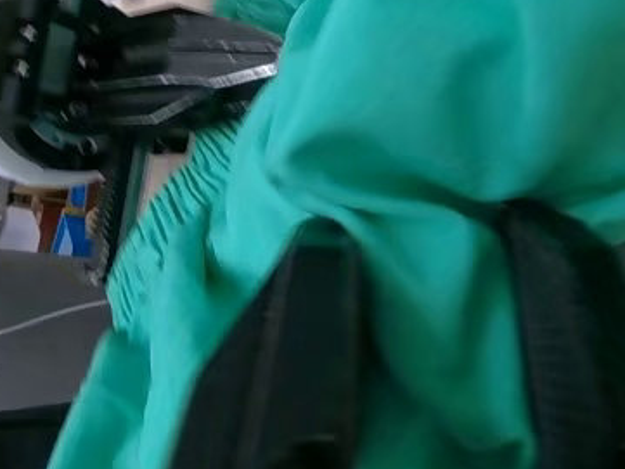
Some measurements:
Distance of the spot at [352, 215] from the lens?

8.5 cm

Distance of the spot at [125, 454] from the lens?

13.1 cm

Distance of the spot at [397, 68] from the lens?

7.8 cm

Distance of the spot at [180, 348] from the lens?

11.5 cm

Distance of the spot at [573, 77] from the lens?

7.3 cm

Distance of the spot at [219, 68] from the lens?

15.4 cm

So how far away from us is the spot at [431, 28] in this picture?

7.5 cm

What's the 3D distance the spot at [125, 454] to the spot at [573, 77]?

10.2 cm

